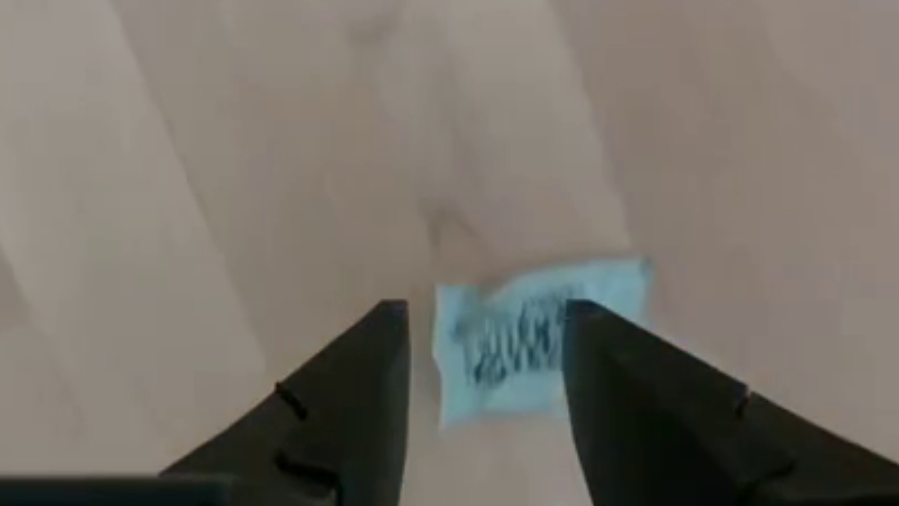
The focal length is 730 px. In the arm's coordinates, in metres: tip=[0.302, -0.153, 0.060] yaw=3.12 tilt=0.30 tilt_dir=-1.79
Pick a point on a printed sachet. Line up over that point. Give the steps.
Printed sachet: pixel (533, 336)
Where the gripper would land: (443, 266)
Offset right in the image ≈ 0.021 m
Offset up in the image ≈ -0.018 m
Image right, in the arm's axes = (cos(yaw), sin(yaw)) = (cos(3.12), sin(3.12)) = (-1.000, 0.022)
Image up, in the arm's axes = (-sin(yaw), cos(yaw)) = (-0.022, -1.000)
Move = offset right × image right + offset up × image up = 0.021 × (-1.000, 0.022) + (-0.018) × (-0.022, -1.000) = (-0.021, 0.018) m
New position = tip + move = (0.302, -0.153) + (-0.021, 0.018) = (0.281, -0.135) m
Length of the move = √((-0.021)² + 0.018²) = 0.028 m
Lined up before moving (within 0.02 m)? 0.028 ≥ 0.02, so no
